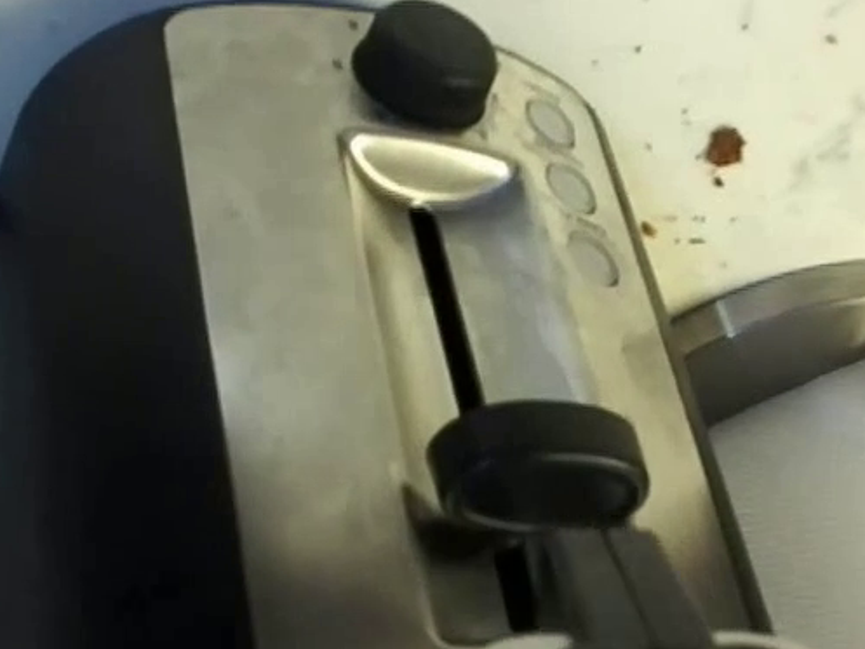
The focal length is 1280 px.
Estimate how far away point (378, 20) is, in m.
0.255
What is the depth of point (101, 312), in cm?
23.3
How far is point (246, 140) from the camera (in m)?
0.242
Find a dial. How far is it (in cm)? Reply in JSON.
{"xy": [423, 63], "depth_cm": 24.9}
